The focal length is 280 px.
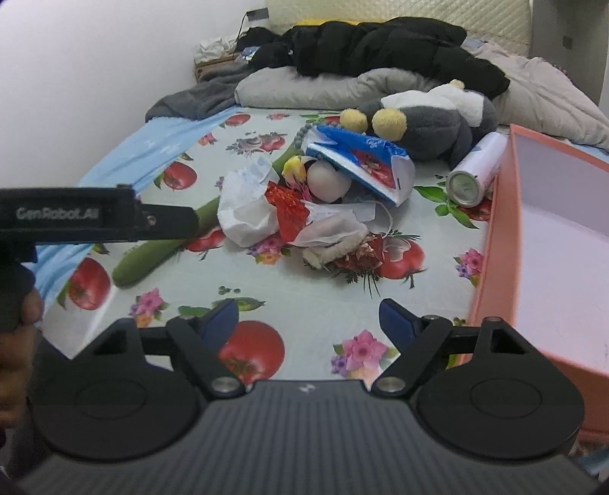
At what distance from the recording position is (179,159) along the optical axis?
0.487 metres

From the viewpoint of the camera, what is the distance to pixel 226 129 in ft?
2.006

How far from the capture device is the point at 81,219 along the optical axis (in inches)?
3.46

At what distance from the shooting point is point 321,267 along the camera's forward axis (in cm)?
31.5

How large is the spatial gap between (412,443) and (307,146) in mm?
345

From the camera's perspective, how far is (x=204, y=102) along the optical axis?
0.741 m

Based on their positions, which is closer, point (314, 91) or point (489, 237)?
point (489, 237)

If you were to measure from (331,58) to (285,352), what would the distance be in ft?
2.326

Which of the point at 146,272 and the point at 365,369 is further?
the point at 146,272

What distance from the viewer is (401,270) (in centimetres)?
30.0

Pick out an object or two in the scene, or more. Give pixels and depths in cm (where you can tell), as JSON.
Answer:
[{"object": "red wrapper", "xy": [286, 209], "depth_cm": 33.3}, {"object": "small white plush", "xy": [327, 179], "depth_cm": 35.5}, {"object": "white spray can", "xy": [476, 171], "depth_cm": 33.2}, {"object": "blue snack bag", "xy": [362, 160], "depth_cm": 35.2}, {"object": "long green roller", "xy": [156, 251], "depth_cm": 33.4}, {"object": "empty orange box", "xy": [491, 244]}]

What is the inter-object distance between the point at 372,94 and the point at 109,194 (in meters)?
0.636

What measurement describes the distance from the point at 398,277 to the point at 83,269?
1.284 ft

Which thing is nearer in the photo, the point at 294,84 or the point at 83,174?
the point at 294,84

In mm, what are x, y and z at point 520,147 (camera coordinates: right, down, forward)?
(296, -123, 301)

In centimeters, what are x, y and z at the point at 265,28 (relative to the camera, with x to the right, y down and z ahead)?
(-29.8, -140.9, 153.7)

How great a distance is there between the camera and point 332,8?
1408mm

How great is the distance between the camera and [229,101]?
754 millimetres
